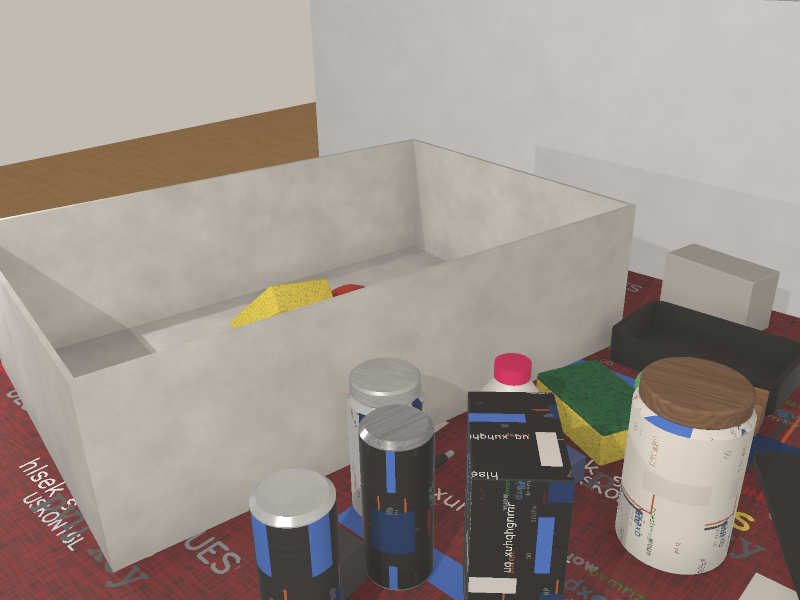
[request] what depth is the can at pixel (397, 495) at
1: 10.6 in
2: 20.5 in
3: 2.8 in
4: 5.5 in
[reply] 2
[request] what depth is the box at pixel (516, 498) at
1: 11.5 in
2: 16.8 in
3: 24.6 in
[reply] 2
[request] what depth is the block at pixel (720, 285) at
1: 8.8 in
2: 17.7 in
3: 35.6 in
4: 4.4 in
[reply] 3
